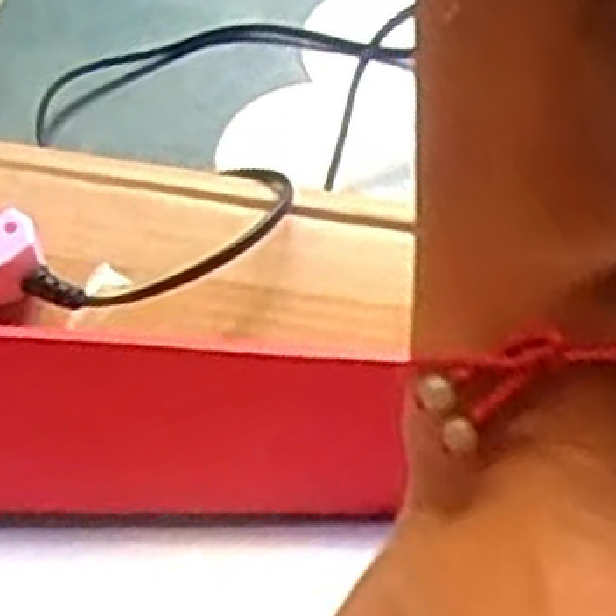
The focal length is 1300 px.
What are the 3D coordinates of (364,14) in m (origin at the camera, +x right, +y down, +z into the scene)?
(0.026, -0.128, 0.568)

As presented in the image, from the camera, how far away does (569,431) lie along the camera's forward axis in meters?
0.258

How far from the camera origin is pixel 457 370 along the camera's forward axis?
0.262 metres

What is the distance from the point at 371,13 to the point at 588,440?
0.346m

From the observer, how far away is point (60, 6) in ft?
1.852

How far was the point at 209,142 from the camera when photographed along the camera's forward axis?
1.739ft

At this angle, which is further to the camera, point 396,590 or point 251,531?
point 251,531

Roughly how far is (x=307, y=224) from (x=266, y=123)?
0.323 feet

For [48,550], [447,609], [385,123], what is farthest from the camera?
[385,123]

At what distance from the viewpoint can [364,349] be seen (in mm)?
429

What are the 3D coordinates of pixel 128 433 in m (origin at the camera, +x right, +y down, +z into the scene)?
(-0.045, 0.031, 0.330)

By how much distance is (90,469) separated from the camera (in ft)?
1.082

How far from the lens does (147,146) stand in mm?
527

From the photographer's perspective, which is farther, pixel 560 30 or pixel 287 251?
pixel 287 251

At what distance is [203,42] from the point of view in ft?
1.808

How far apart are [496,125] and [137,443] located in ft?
0.425

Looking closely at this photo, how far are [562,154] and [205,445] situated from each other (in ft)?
0.427

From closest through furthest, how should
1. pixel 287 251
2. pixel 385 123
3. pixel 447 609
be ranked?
1. pixel 447 609
2. pixel 287 251
3. pixel 385 123

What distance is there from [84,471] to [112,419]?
15 mm

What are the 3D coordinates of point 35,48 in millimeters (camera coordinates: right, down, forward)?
(-117, -112, 547)

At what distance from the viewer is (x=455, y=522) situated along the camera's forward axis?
0.260 metres

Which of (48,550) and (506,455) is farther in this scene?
(48,550)

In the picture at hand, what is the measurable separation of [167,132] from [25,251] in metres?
0.134
